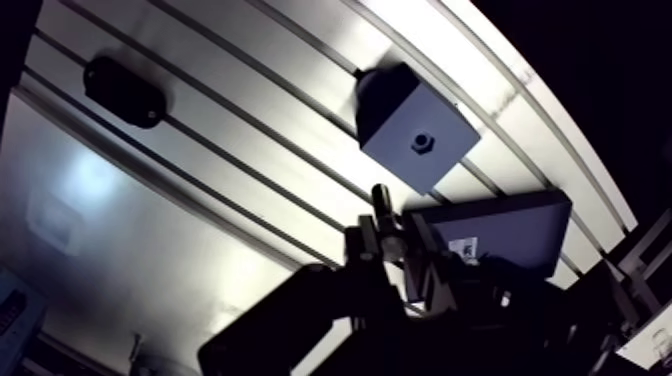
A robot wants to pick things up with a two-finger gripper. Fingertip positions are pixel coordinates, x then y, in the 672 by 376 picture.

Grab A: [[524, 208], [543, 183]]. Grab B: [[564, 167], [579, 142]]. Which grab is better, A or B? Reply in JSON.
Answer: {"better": "A", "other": "misses"}

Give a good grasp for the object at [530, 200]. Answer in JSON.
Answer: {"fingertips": [[544, 215], [571, 228]]}

